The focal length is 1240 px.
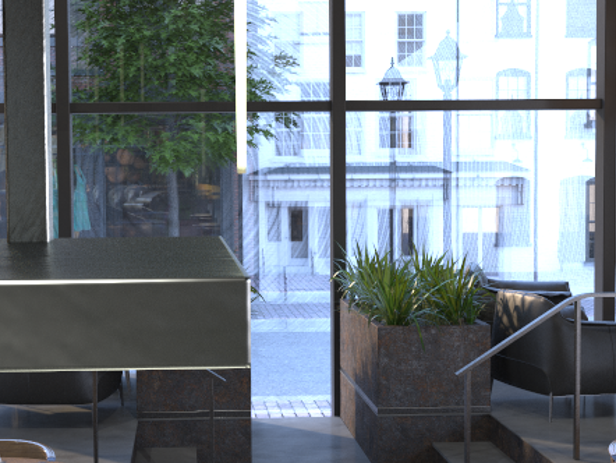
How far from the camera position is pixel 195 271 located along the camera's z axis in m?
0.58

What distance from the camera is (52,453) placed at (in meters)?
5.65

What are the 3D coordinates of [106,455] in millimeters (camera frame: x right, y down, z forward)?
(-1063, 1182, 6452)

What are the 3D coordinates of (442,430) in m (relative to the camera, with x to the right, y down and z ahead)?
(0.82, 1.22, 7.65)

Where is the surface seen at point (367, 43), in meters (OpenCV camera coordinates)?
(1.25, -3.99, 26.56)

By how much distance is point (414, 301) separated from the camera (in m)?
7.62

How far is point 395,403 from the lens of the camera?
25.0 feet

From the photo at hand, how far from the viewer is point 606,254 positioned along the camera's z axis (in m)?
9.59

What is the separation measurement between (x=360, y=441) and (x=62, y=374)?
2288 millimetres

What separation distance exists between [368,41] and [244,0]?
21861mm

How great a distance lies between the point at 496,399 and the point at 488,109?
244cm

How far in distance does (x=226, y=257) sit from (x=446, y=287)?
7196 millimetres

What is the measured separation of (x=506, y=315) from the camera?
25.4 feet

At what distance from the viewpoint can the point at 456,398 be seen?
25.1 ft

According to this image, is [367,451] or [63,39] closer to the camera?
[367,451]

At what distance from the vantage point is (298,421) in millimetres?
9211

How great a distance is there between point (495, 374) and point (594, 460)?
5.36 ft

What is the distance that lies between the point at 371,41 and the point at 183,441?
19.9 m

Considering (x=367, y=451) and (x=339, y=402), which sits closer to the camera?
(x=367, y=451)

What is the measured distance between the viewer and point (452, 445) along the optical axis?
7.56 m
